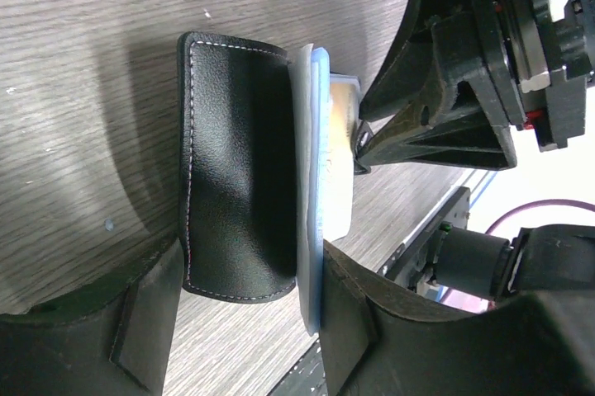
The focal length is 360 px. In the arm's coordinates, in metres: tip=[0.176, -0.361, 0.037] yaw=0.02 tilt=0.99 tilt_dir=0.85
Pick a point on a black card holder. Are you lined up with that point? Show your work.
Black card holder: at (237, 210)
Where the gripper would land if lowered vertically: (245, 242)
Gap right in the picture ≈ -0.016 m
Gap up in the picture ≈ 0.018 m
Picture right, in the arm's axes = (cos(yaw), sin(yaw)) = (cos(0.02), sin(0.02)) = (1.000, 0.020)
Picture up, in the arm's axes = (-sin(yaw), cos(yaw)) = (-0.020, 1.000)
Move = gap right × picture right + gap up × picture up = -0.016 × (1.000, 0.020) + 0.018 × (-0.020, 1.000) = (-0.016, 0.018) m
Target = tip + move = (0.176, -0.361) + (-0.016, 0.018) = (0.160, -0.343) m
Length of the move = √((-0.016)² + 0.018²) = 0.024 m
Lined up (within 0.02 m)? 0.024 ≥ 0.02, so no
